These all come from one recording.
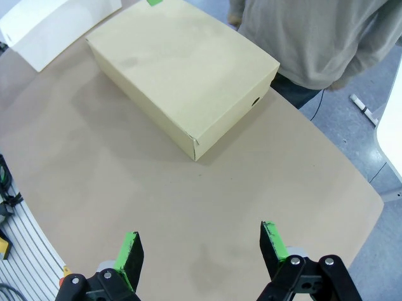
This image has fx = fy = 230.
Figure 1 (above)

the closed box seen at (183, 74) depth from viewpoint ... 0.370 m
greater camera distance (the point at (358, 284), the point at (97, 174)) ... The point at (358, 284)
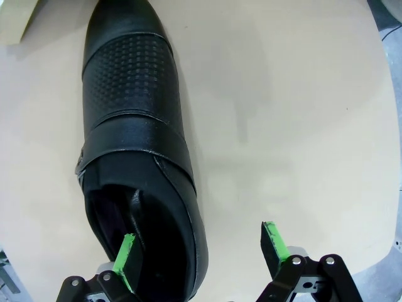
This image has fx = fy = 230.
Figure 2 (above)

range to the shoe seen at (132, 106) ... 0.128 m
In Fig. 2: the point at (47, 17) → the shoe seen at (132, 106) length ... 0.205 m
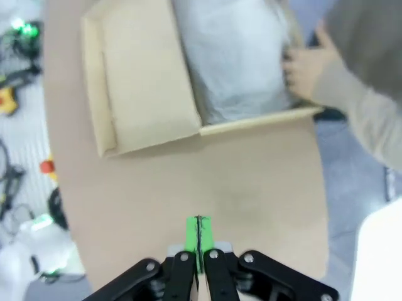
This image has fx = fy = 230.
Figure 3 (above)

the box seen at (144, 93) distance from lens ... 0.384 m
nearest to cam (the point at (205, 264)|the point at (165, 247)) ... The point at (205, 264)
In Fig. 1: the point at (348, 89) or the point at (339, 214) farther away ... The point at (348, 89)
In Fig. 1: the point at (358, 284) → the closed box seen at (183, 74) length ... 1.667 m
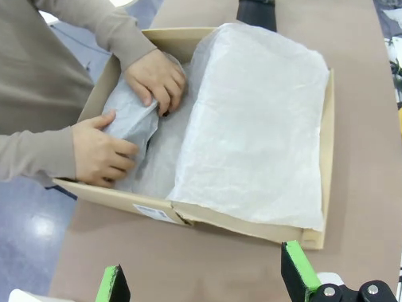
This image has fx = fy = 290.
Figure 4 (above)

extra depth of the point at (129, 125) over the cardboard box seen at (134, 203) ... 0.070 m
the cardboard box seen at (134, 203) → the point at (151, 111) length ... 0.166 m
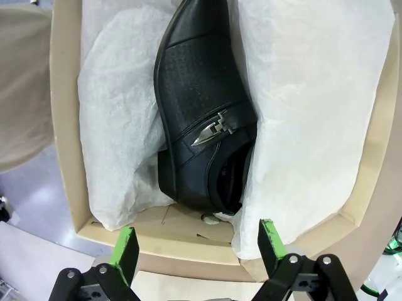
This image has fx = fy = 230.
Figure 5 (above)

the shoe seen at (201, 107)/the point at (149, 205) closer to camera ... The shoe seen at (201, 107)
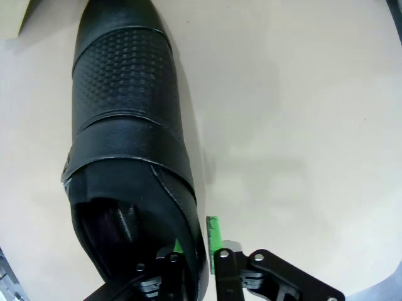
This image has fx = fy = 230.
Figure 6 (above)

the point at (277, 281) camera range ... 0.082 m
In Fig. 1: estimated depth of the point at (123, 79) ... 0.398 m
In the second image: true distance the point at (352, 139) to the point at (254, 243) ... 0.152 m
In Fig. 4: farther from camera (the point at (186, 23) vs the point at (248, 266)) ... The point at (186, 23)
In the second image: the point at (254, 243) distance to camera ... 0.225 m
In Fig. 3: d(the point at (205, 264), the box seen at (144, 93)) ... 0.345 m
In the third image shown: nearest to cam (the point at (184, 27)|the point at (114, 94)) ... The point at (184, 27)
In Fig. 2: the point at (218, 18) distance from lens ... 0.186 m
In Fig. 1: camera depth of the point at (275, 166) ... 0.447 m
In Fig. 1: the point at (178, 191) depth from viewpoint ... 0.433 m
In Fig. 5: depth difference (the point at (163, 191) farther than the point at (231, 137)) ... 0.078 m
